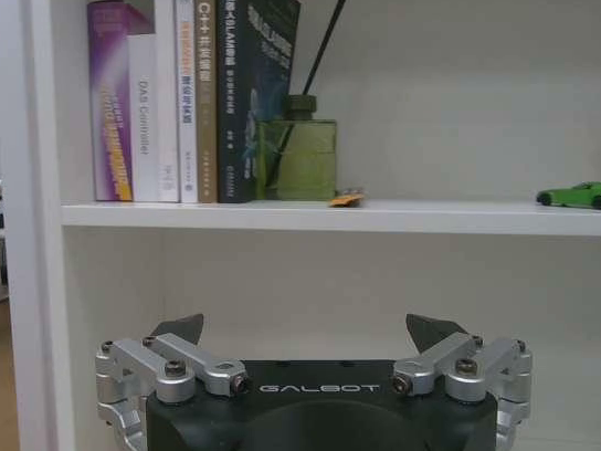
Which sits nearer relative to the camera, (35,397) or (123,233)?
(123,233)

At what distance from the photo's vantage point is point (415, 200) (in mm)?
552

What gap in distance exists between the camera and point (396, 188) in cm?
60.2

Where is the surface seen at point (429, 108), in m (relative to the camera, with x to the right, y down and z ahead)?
(0.171, -0.156, 0.585)

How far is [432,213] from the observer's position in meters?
0.368

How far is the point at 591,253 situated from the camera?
59.4cm

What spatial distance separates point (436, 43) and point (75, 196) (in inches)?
18.83

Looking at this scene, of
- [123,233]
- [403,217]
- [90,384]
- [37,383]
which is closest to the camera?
[403,217]

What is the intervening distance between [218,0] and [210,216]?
0.687 feet

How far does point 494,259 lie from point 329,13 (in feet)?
1.316

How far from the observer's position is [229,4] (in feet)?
1.341

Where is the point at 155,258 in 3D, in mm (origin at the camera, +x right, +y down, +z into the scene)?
(-206, 46, 605)

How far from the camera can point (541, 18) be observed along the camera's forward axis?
55.9 cm

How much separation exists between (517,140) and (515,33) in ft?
0.449

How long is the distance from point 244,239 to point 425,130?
0.960 feet

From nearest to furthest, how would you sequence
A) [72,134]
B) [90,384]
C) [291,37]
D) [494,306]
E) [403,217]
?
[403,217], [72,134], [90,384], [291,37], [494,306]

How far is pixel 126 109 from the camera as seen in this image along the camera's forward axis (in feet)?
1.430

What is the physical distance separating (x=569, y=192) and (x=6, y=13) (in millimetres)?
756

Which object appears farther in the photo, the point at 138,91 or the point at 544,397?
the point at 544,397

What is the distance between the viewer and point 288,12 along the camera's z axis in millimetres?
541

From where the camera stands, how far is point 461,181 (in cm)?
59.4

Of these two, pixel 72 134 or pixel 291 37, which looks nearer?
pixel 72 134

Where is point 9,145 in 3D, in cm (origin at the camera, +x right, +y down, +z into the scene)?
(-43.8, -12.0, 62.9)
